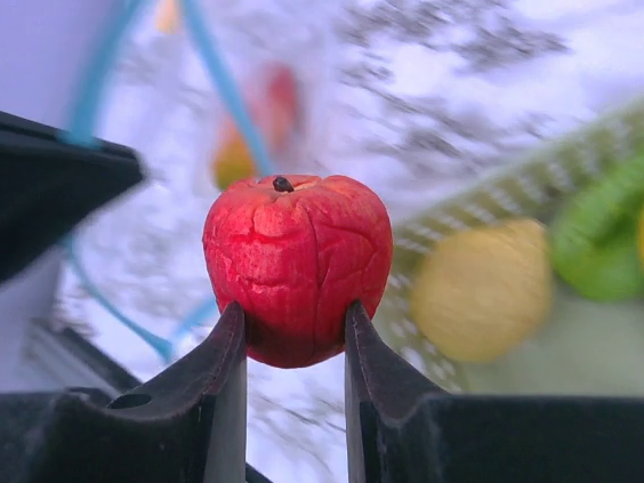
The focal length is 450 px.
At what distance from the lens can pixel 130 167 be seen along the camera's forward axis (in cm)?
20.3

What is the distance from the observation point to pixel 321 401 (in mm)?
359

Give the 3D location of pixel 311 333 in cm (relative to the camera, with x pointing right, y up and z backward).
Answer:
(-0.3, -2.8, -13.4)

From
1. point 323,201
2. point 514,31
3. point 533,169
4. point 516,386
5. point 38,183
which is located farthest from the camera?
point 514,31

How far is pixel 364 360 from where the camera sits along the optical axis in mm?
94

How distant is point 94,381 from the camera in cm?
54.7

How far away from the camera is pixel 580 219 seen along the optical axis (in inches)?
9.03

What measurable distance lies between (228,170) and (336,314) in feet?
0.848

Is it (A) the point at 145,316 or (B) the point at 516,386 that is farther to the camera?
(A) the point at 145,316

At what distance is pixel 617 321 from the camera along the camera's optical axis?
9.79 inches

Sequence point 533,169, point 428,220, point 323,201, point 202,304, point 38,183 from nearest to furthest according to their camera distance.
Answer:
point 323,201 → point 38,183 → point 533,169 → point 428,220 → point 202,304

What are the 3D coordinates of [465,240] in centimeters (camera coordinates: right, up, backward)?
(7.8, 0.1, -24.3)

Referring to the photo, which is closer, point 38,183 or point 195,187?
point 38,183

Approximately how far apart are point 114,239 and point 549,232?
48.5cm

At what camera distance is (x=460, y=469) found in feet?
0.099

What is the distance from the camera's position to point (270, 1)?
0.433 meters

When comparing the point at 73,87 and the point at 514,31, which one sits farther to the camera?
the point at 73,87

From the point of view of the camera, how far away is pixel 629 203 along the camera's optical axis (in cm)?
21.9

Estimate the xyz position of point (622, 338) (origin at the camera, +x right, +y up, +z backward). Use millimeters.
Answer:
(168, -54, -247)

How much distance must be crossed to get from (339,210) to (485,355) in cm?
14.8

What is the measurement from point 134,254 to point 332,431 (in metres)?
0.316

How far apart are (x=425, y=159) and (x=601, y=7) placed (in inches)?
5.38
